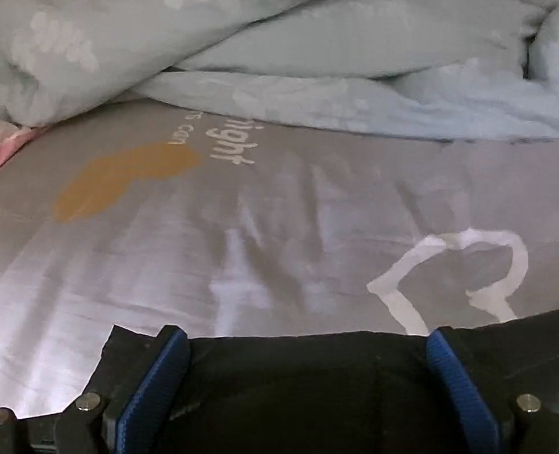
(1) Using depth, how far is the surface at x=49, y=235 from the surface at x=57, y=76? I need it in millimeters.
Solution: 238
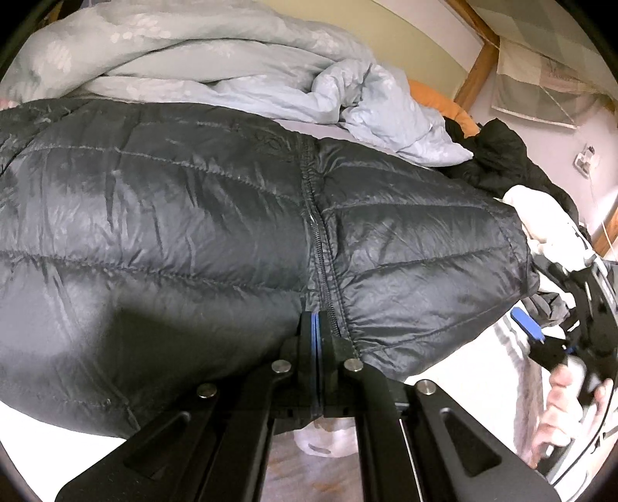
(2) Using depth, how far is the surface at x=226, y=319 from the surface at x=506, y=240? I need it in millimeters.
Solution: 261
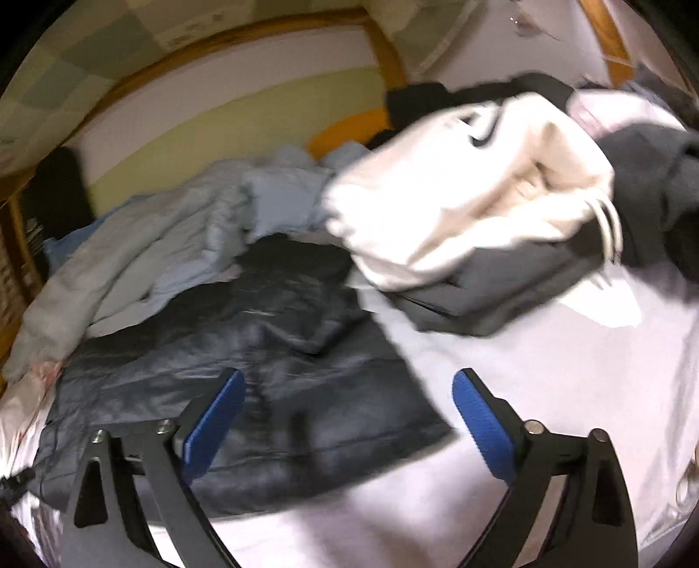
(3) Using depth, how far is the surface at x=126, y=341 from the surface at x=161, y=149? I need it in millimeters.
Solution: 893
